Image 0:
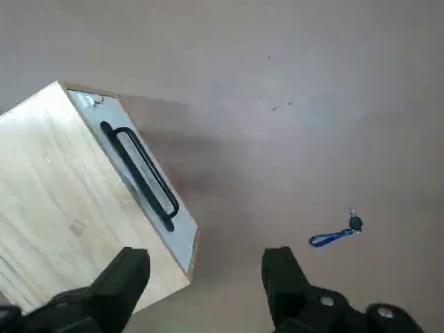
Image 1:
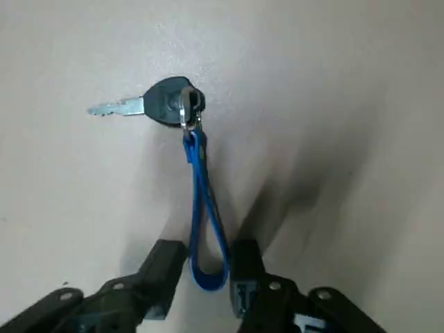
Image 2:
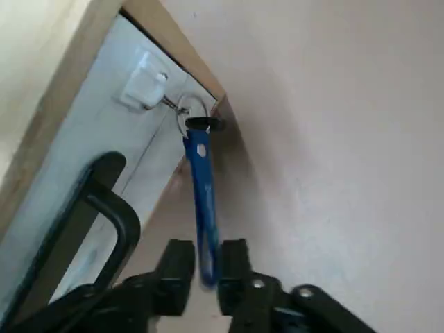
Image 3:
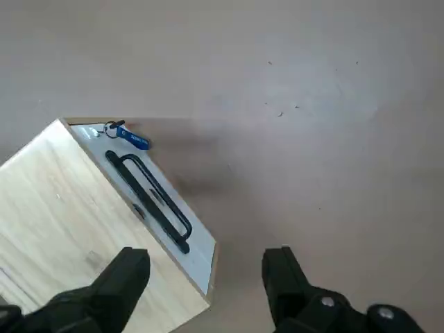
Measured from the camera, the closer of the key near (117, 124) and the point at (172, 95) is the key near (117, 124).
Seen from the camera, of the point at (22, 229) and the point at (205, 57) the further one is the point at (205, 57).
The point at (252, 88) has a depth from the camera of 53.8 cm.
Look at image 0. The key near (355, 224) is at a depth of 61.1 cm.
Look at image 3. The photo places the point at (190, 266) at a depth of 42.5 cm.
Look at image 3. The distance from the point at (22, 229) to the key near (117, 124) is 21.3 cm.
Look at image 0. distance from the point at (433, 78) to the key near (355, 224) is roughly 34.3 cm
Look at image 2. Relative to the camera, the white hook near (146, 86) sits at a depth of 11.9 cm.
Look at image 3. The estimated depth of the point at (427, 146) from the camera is 53.8 cm.
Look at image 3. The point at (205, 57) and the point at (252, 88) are 11.1 cm apart.
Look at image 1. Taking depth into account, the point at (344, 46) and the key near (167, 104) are 10.6 cm apart.
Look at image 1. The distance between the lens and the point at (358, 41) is 15.2 cm.
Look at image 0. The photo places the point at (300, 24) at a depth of 53.1 cm.
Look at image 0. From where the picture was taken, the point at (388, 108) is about 56.2 cm away.
